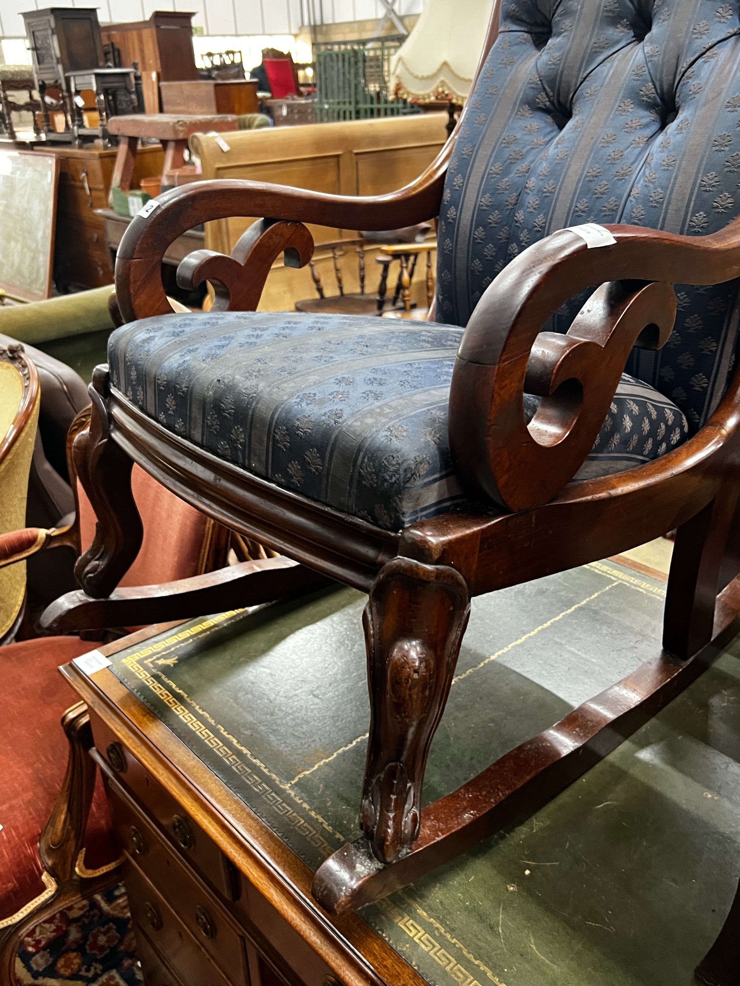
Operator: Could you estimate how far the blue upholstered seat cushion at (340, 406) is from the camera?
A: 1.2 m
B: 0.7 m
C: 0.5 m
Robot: A
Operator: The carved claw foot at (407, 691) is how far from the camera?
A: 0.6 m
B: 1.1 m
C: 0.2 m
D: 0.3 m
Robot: B
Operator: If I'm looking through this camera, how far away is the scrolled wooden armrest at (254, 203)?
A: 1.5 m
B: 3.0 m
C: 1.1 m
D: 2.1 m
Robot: A
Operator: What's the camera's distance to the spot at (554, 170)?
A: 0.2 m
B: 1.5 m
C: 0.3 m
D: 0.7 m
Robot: B
